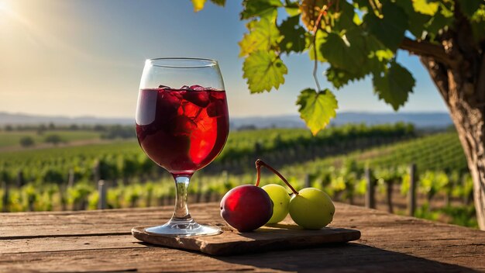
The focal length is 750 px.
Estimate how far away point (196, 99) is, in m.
0.72
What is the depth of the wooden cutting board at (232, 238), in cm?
69.3
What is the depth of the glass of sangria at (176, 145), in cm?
72.9
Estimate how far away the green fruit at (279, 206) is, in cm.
78.7
